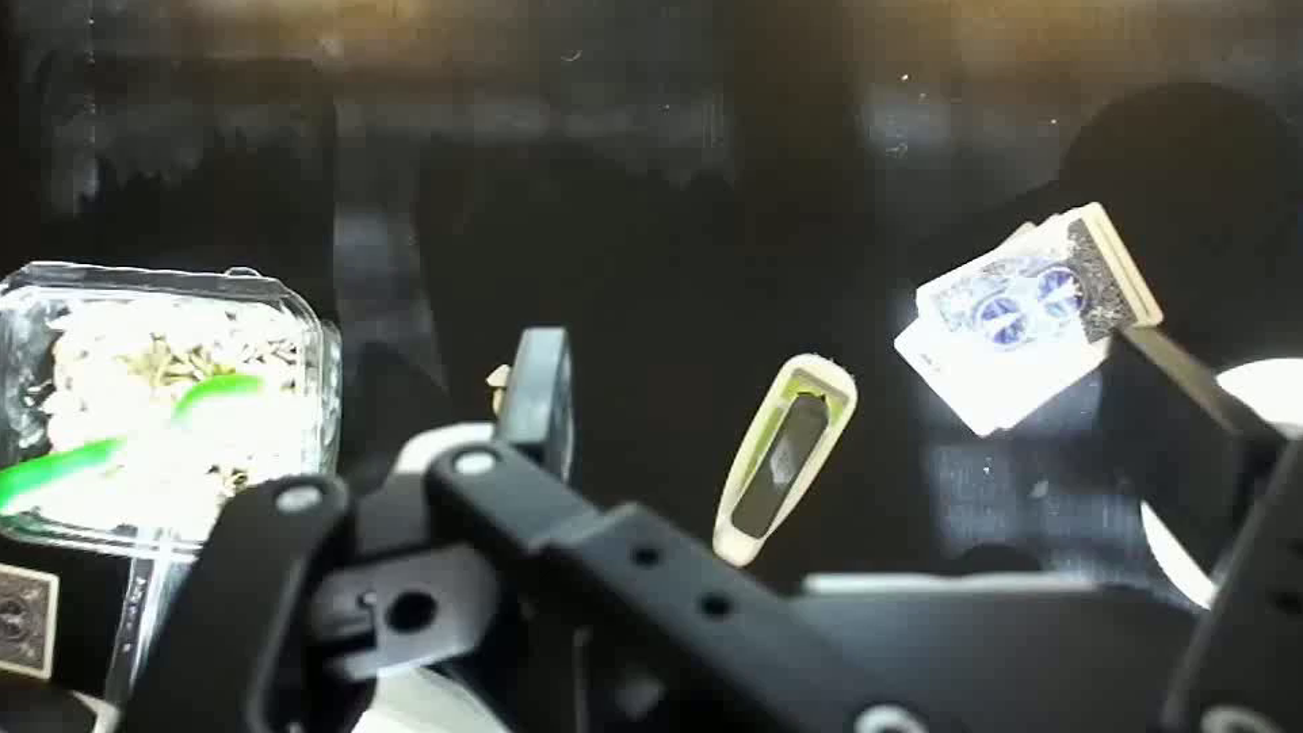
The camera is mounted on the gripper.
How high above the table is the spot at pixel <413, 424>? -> It's 0 mm up.
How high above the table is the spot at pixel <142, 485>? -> Its height is 51 mm.
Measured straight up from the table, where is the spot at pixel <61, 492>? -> Its height is 62 mm.
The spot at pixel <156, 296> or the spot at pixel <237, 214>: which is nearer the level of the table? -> It's the spot at pixel <237, 214>.
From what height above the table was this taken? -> The camera is at 501 mm.
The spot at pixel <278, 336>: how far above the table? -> It's 44 mm up.
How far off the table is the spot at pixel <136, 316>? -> Its height is 39 mm.
